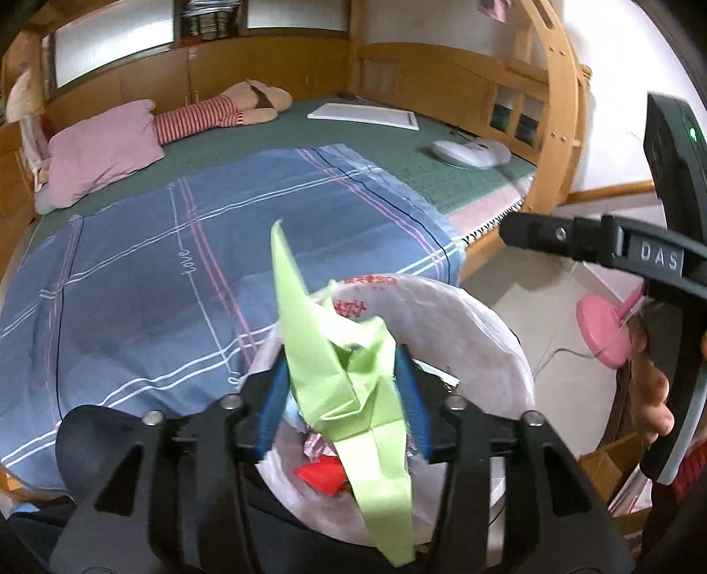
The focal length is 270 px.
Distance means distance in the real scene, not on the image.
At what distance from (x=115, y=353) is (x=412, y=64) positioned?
169.9 centimetres

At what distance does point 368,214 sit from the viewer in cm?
49.8

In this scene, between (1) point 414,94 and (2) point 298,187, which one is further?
(1) point 414,94

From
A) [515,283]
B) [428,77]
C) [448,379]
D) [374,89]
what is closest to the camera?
[448,379]

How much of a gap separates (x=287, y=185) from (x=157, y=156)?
616 mm

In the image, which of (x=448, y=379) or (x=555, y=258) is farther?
(x=555, y=258)

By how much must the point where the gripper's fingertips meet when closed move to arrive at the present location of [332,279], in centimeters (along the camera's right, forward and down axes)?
(-1.4, 25.0, -4.2)

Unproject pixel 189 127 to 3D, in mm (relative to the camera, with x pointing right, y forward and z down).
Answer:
(-645, 879, -666)

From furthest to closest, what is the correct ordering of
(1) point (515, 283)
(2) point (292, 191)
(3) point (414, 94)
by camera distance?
(3) point (414, 94) → (1) point (515, 283) → (2) point (292, 191)

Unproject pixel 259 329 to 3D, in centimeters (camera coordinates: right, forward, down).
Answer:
(-10.0, 31.5, 5.4)

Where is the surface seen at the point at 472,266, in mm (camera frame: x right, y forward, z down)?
(289, 553, -40)

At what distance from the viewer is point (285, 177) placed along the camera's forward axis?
1.950 ft

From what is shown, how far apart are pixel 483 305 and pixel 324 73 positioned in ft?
5.953

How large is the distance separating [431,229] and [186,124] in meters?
1.071

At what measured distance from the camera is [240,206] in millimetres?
502

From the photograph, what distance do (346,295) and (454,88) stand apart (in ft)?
4.351

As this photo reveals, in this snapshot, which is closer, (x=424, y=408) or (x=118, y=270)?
(x=424, y=408)

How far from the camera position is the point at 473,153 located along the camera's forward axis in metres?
0.718

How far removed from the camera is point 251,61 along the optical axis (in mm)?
1085

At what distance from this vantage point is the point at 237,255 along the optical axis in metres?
0.403

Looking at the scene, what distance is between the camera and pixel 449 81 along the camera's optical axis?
3.298 ft

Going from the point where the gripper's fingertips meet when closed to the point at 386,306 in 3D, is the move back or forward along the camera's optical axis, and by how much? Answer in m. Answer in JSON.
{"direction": "forward", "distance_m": 0.199}

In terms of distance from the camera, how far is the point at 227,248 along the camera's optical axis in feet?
1.354

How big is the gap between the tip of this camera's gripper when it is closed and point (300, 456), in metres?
0.195

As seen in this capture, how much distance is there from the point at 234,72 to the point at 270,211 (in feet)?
4.177

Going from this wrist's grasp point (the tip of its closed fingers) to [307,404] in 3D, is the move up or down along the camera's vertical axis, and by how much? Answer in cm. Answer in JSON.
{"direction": "down", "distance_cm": 1.9}

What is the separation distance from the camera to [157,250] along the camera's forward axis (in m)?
0.406
